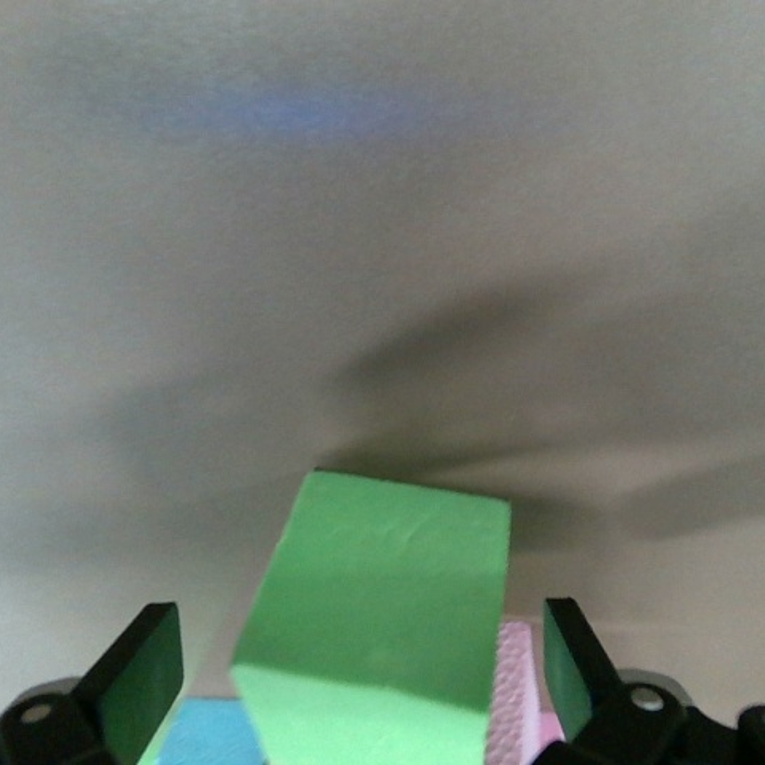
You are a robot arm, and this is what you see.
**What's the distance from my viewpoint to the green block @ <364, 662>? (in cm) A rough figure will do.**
13 centimeters

